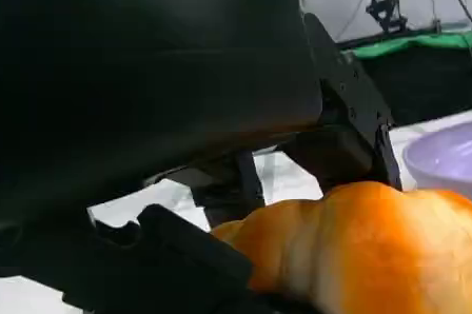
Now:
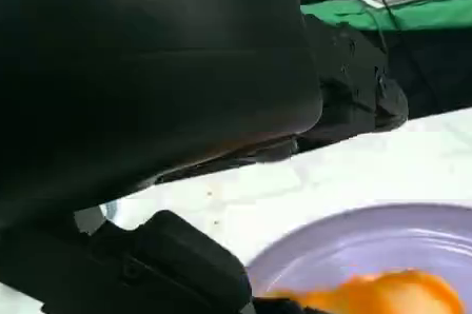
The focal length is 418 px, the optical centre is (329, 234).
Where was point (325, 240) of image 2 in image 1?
[470, 136]
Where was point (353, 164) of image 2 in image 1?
hidden
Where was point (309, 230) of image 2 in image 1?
[457, 125]
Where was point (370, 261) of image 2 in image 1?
out of view
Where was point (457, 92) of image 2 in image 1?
out of view
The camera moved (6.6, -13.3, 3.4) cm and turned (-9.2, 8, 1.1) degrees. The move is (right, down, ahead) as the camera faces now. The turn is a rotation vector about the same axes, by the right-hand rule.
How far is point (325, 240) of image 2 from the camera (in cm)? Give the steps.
In image 1: (470, 136)
Lens distortion: small
Without the rotation = (470, 136) rotated by (9.2, -8, -1.1) degrees = (410, 65)
Disparity in y = 65 - 240 = -175 px
Pixels from centre = 65 - 234 = -169 px
Depth = (focal length · move down - pixels from centre · move ahead) / disparity = (418 · (-13.3) - (-169) · 3.4) / (-175) = (-5559.4 - (-574.6)) / (-175) = -4984.8 / (-175) = 28.5 cm
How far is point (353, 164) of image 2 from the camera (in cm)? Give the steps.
In image 1: hidden, so can't triangulate
Depth by eye ≈ 43.7 cm
